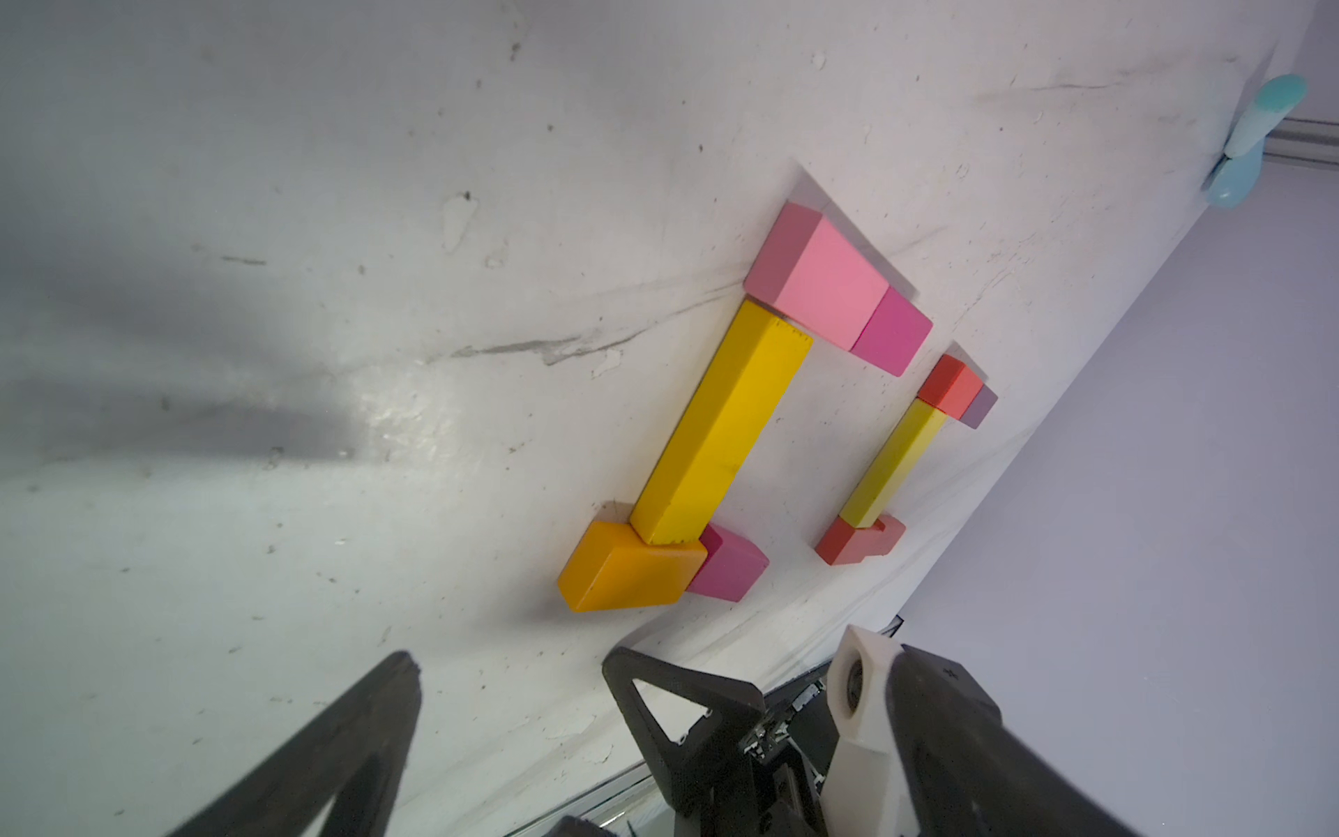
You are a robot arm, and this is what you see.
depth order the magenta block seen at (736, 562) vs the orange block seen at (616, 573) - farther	the magenta block
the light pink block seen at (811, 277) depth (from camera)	151 millimetres
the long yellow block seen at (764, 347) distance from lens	156 millimetres
